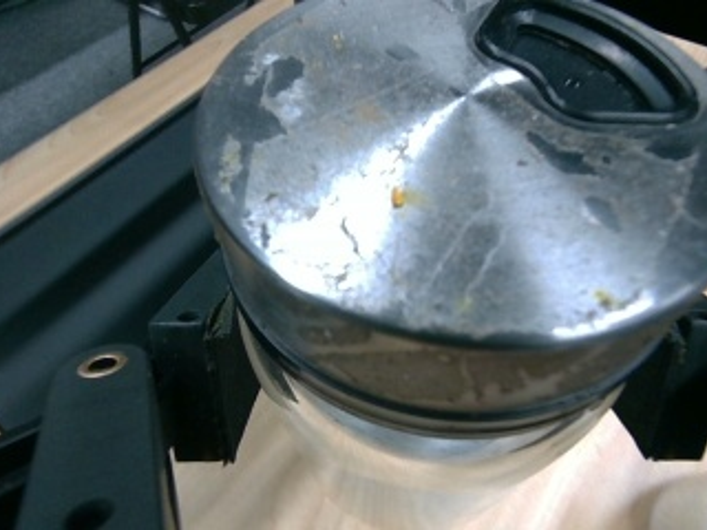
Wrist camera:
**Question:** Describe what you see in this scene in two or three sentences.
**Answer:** A round metal container with a stained, scuffed lid stands between the dark jaws of a gripper. Pale wood shows beneath it, and there is a dark panel with a wooden edge to the left. Some grey flooring can be seen in the top left corner.

**Question:** Distance from camera: which is greater, the spot at (266, 484) or the scuffed steel lid at (447, 186)? Reply in plain English.
**Answer:** The spot at (266, 484) is more distant.

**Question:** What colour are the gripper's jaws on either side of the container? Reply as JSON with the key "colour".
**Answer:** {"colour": "black"}

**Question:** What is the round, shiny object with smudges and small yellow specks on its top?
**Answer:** It is a metal container with a lid.

